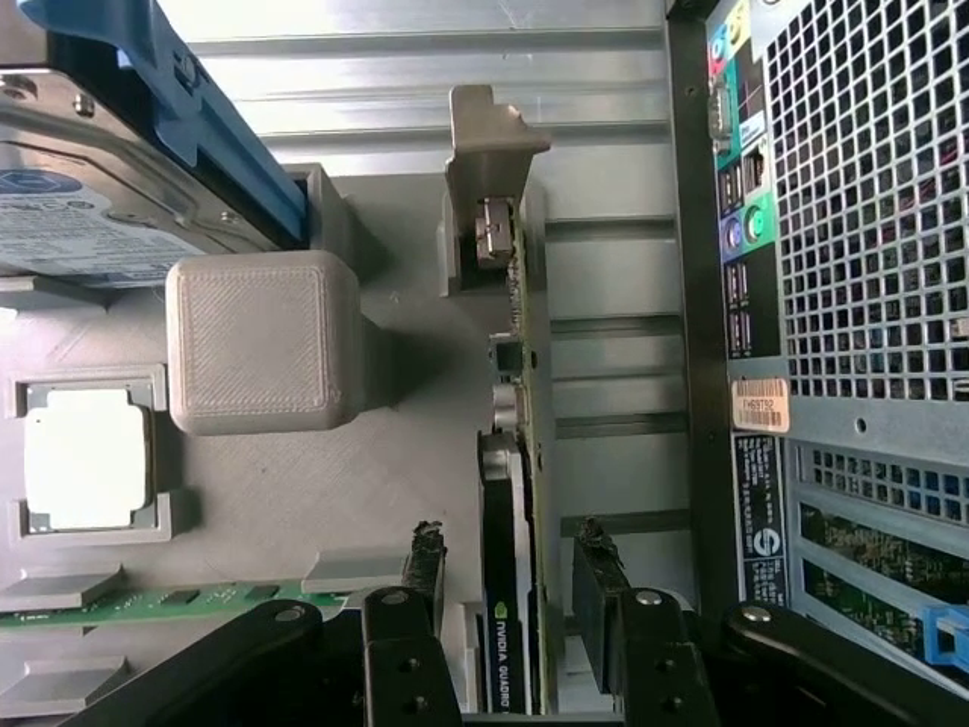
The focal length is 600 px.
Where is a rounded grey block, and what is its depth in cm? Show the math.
Pixel: (264, 343)
Endpoints: (167, 347), (362, 338)
Apparent size = sqrt((362 - 167)^2 + (347 - 338)^2) = 195 px
True size ≈ 3.0 cm
Depth = focal length * true size / apparent size = 600 * 3.0 / 195 = 9.2 cm
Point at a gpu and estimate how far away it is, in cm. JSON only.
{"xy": [506, 468], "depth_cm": 16.0}
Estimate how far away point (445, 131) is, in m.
0.242
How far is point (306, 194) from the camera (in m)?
0.196
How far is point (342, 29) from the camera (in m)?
0.242
